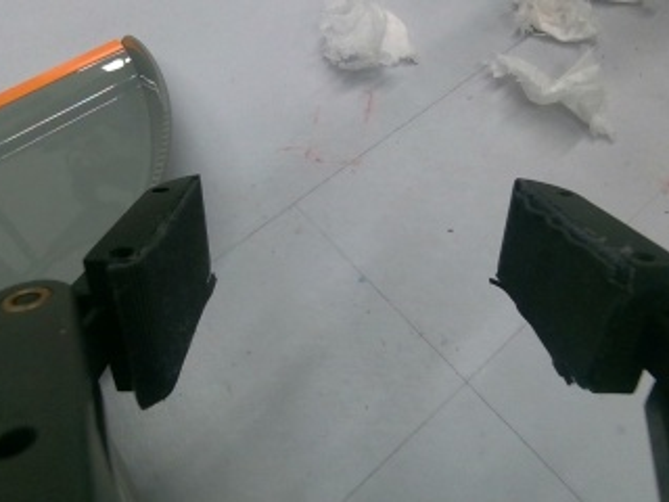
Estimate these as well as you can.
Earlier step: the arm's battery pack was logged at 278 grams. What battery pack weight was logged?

278 grams

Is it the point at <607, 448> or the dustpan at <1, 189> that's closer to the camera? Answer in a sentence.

The nearer one is the point at <607, 448>.

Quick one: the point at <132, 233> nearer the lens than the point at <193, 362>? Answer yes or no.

yes

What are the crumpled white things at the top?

They look like crumpled pieces of tissue or paper.

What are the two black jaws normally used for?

Gripping and holding objects

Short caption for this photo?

Open gripper above a littered surface

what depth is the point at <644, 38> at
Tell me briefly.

Approximately 217 mm.

